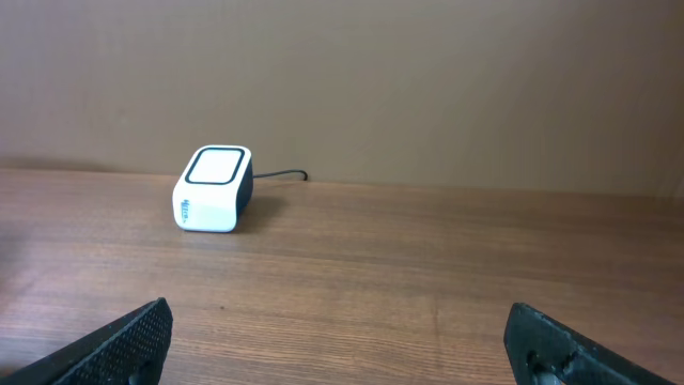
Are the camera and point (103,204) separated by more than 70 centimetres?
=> No.
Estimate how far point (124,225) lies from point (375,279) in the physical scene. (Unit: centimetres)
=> 37.1 centimetres.
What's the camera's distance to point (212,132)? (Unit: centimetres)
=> 62.3 centimetres.
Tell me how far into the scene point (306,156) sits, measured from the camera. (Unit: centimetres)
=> 62.6 centimetres.
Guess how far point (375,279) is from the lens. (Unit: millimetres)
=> 392 millimetres.
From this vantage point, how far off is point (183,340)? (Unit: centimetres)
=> 31.4 centimetres.
